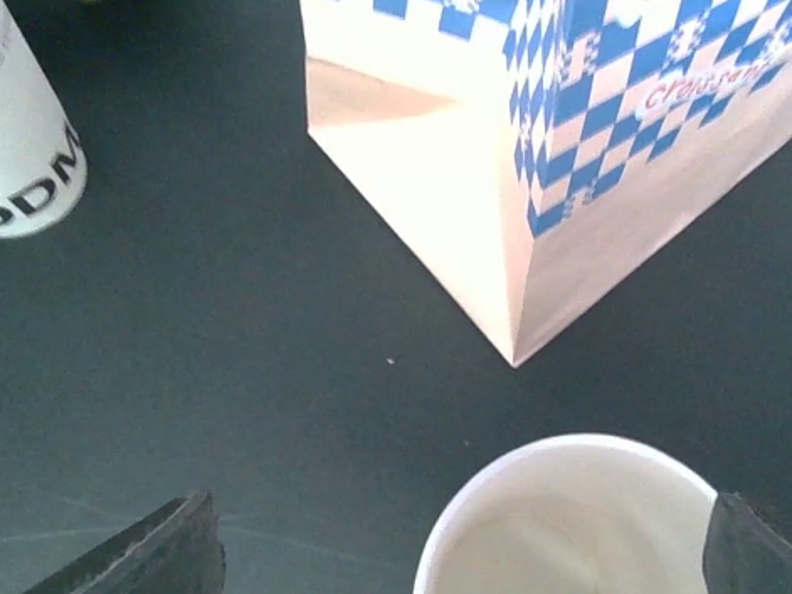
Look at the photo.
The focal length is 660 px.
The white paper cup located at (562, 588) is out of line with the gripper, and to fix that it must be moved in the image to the left.
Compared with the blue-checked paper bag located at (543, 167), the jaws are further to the left in the image.
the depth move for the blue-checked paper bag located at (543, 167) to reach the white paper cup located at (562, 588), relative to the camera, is farther
